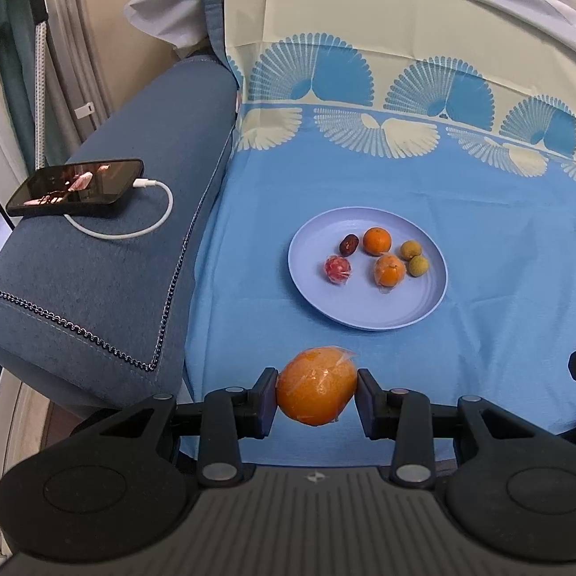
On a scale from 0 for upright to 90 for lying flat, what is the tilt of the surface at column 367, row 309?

88 degrees.

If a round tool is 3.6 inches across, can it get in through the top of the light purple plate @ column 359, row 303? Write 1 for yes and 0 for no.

1

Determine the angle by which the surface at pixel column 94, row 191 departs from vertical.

81 degrees.

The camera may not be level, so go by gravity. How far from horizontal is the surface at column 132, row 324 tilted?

72 degrees.

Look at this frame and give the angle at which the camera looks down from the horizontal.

54 degrees.

